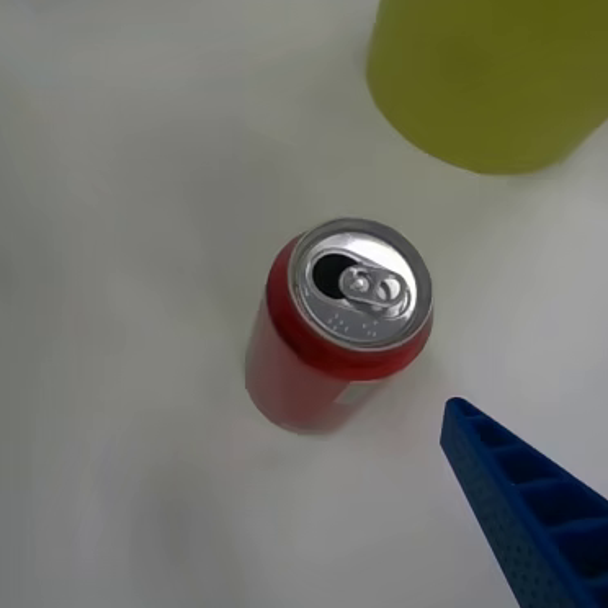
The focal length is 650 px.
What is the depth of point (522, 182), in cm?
41.2
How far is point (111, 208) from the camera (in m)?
0.39
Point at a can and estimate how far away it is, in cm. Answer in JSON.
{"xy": [329, 317], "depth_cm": 22.8}
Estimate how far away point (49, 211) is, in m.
0.38
